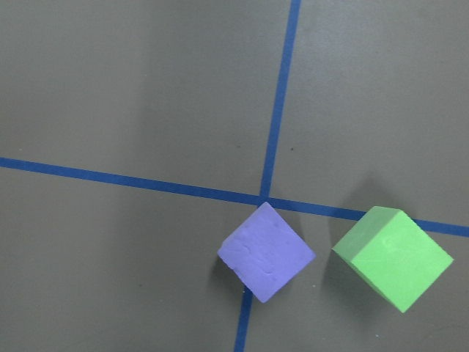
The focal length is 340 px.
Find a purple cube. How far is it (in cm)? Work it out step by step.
Pixel: (264, 251)
Endpoints: (240, 226), (289, 279)
Size in the image = √((289 - 240)² + (279 - 226)²) = 72 px
Real size ≈ 6.0 cm
Depth = focal length · real size / size in the image = 340 · 6.0 / 72 = 28.3 cm
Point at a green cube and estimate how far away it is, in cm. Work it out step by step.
Pixel: (386, 247)
Endpoints: (358, 221), (427, 287)
Size in the image = √((427 - 358)² + (287 - 221)²) = 95 px
Real size ≈ 8.0 cm
Depth = focal length · real size / size in the image = 340 · 8.0 / 95 = 28.6 cm
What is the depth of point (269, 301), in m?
0.339
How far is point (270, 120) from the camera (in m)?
0.346
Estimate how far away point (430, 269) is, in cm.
27.5
